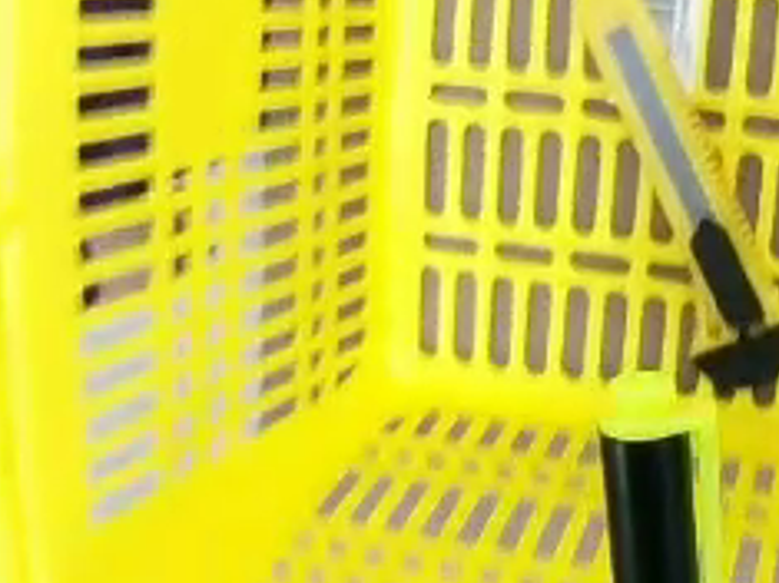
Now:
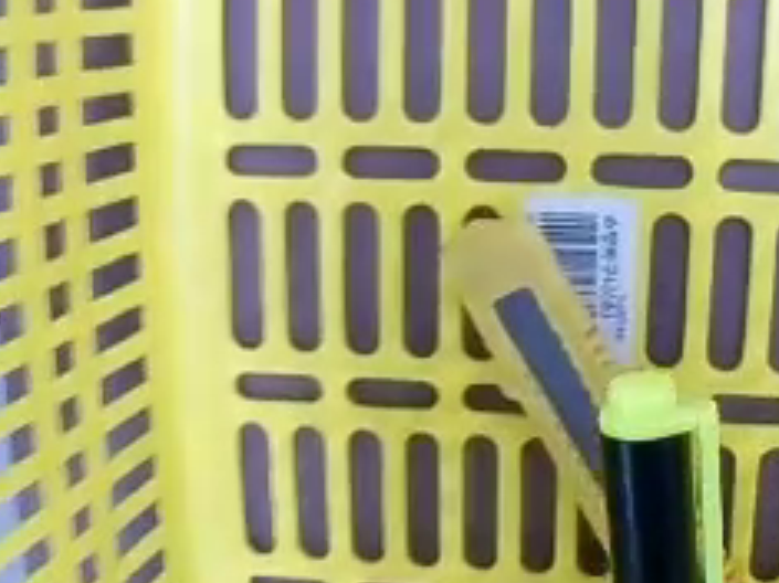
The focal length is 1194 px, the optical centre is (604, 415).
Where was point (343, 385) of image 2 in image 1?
[501, 95]
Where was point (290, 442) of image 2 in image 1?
[462, 134]
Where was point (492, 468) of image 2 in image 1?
[597, 158]
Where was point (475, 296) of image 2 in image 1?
[594, 36]
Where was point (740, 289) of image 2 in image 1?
[770, 42]
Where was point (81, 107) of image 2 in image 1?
out of view
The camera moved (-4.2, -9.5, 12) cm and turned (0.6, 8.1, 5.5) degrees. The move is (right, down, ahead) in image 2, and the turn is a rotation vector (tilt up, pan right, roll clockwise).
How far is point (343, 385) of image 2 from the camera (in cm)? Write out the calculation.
Same point in image 1: (501, 95)
Lens distortion: too large to triangulate
Depth by eye ~ 27.7 cm
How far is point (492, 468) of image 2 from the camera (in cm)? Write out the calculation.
Same point in image 1: (597, 158)
Lens distortion: small
Corrected for the turn = (597, 158) rotated by (-0.6, -8.1, -5.5) degrees = (403, 178)
Shift in y = 178 - 468 = -290 px
Pixels from centre = 178 - 415 = -237 px
Depth = (focal length * move down - pixels from centre * move ahead) / shift = (1194 * (-9.5) - (-237) * 12) / (-290) = (-11343 - (-2844)) / (-290) = -8499 / (-290) = 29.3 cm
